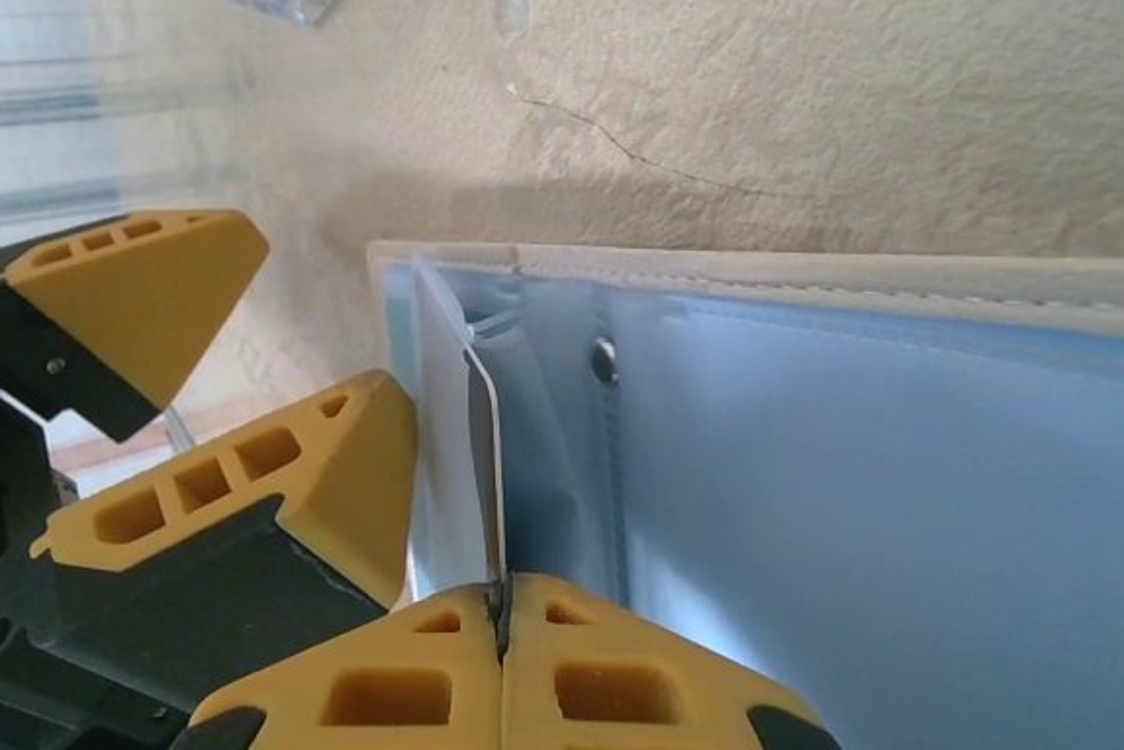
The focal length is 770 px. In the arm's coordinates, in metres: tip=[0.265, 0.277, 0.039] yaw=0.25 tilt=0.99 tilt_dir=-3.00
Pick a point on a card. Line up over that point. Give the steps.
Card: at (482, 441)
Where the gripper would land: (664, 544)
Gap right in the image ≈ -0.015 m
Gap up in the image ≈ 0.015 m
Image right, in the arm's axes = (cos(yaw), sin(yaw)) = (cos(0.25), sin(0.25)) = (0.969, 0.247)
Image up, in the arm's axes = (-sin(yaw), cos(yaw)) = (-0.247, 0.969)
Move = gap right × image right + gap up × image up = -0.015 × (0.969, 0.247) + 0.015 × (-0.247, 0.969) = (-0.018, 0.011) m
Goal = tip + move = (0.265, 0.277) + (-0.018, 0.011) = (0.247, 0.288) m
Distance to move = √((-0.018)² + 0.011²) = 0.021 m
Lined up to begin with (within 0.02 m)? 0.021 ≥ 0.02, so no
